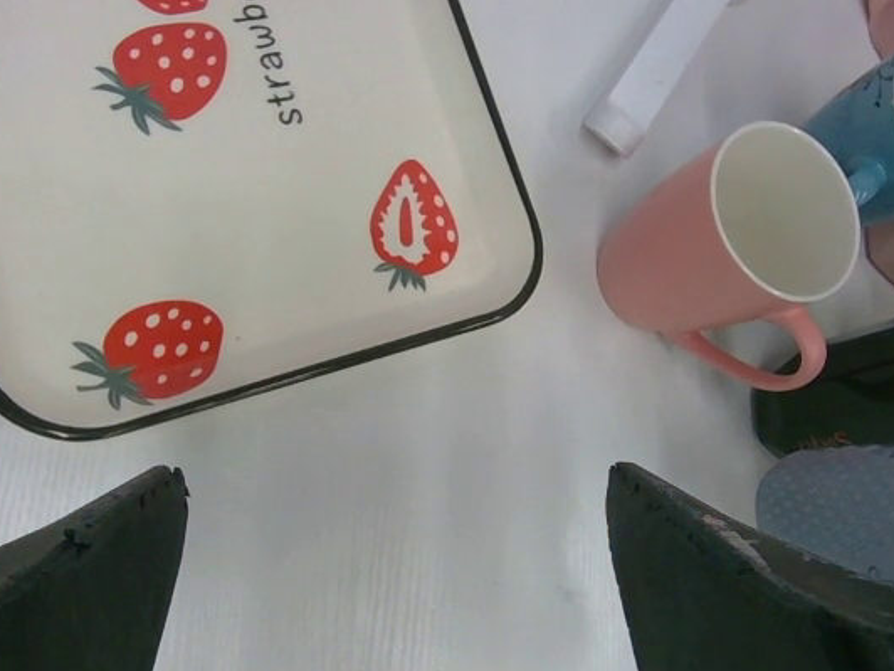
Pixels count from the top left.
Input: With x growing to the right, is centre_x minus the glossy ceramic pink mug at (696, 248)'s x greater than zero?
Output: No
Input: Which side edge of the image, right or left, would the glossy ceramic pink mug reach if pushed sideways along the longest route out?
Output: Left
